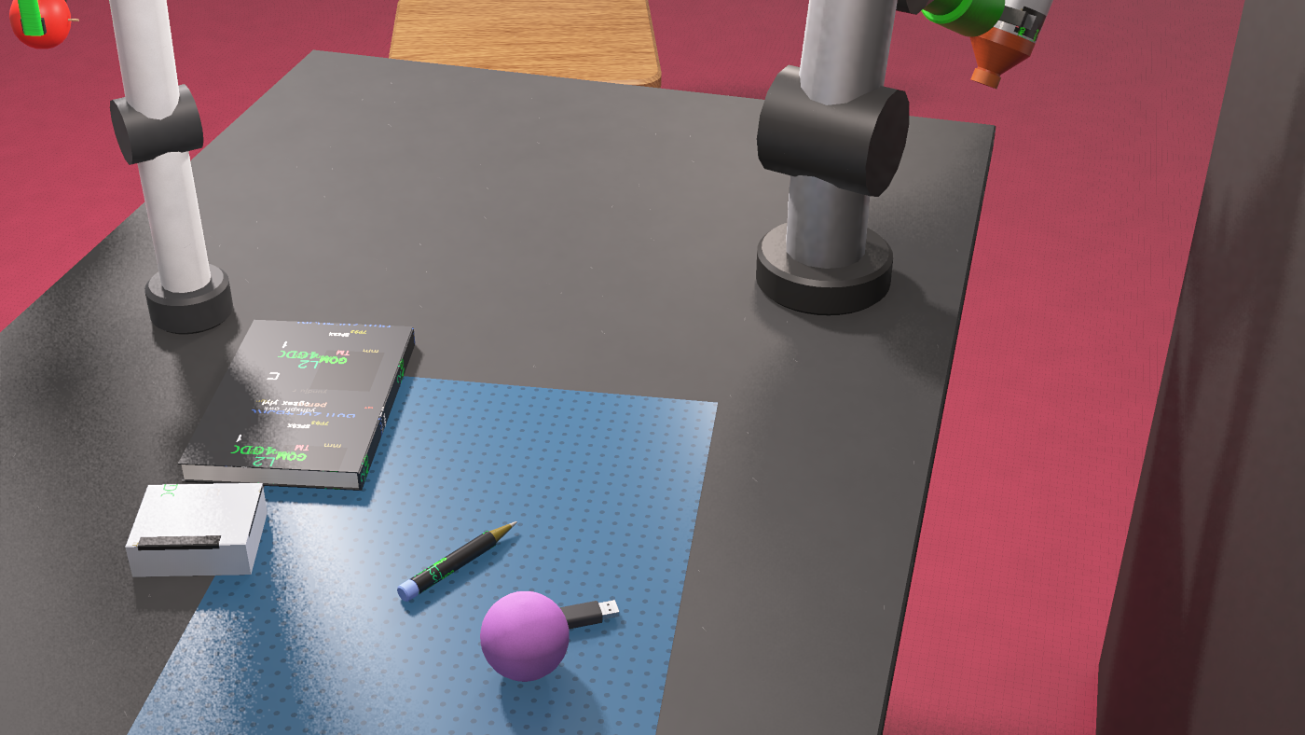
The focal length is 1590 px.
the bottle seen at (1007,43) vs the marker seen at (451,562) farther: The bottle
more distant: the plug seen at (589,613) or the surface at (81,140): The surface at (81,140)
the marker seen at (451,562) to the bottle seen at (1007,43) straight line: 0.91 m
the ball seen at (524,636) camera depth: 0.99 m
line length the ball seen at (524,636) to the plug seen at (589,613): 0.08 m
closer: the surface at (524,674) or the surface at (234,478): The surface at (524,674)
line length the surface at (524,674) to the surface at (185,623): 0.24 m
line length the surface at (1270,436) to the surface at (46,686): 0.83 m
